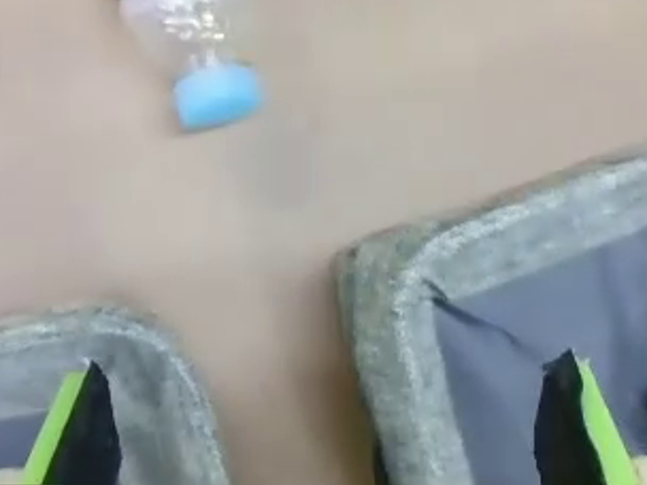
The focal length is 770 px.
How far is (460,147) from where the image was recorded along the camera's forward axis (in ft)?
1.138

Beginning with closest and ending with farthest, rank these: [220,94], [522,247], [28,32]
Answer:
[220,94]
[28,32]
[522,247]

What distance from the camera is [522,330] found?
1.113 feet

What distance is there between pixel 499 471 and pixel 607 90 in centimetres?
19.2

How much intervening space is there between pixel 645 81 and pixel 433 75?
4.73 inches

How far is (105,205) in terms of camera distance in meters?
0.313

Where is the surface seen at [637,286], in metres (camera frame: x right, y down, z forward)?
(0.153, 0.023, 0.355)

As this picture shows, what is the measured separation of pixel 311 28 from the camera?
0.336 m

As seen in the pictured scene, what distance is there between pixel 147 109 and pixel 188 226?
0.053 metres

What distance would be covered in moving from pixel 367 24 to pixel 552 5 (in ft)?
0.326

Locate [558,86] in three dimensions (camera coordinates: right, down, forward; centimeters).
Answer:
(11.6, -7.5, 36.0)

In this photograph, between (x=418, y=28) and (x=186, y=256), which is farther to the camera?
(x=418, y=28)

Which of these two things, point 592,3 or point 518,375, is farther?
point 592,3

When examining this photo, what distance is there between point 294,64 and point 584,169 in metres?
0.146

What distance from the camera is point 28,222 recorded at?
30.6cm

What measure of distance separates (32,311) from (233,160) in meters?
0.106

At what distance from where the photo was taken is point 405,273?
0.248m

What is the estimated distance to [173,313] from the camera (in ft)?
1.036

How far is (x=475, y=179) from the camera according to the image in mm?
347

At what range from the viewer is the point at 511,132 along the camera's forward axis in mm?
353

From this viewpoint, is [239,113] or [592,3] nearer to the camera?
[239,113]

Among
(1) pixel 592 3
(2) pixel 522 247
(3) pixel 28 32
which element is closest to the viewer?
(3) pixel 28 32

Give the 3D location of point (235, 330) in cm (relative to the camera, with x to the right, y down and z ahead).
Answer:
(-3.7, 3.7, 32.1)
